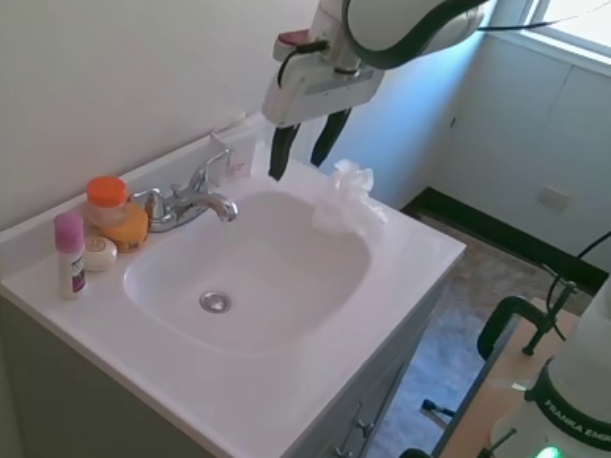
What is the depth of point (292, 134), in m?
0.810
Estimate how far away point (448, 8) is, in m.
0.564
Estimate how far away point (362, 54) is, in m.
0.628
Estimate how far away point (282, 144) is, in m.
0.825
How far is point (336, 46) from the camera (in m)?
0.731
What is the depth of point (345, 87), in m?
0.805
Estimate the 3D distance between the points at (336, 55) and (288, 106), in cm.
8.0
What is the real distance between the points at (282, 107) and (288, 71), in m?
0.042
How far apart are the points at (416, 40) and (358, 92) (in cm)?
24.4
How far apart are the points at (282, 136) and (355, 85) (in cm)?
11.6
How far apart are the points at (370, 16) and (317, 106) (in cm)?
19.9
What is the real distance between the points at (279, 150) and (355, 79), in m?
0.133
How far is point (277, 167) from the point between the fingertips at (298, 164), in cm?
5.1
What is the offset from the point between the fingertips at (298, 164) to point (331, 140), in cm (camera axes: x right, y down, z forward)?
4.7, -3.3, -0.5
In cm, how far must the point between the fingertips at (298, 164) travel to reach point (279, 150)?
6.6
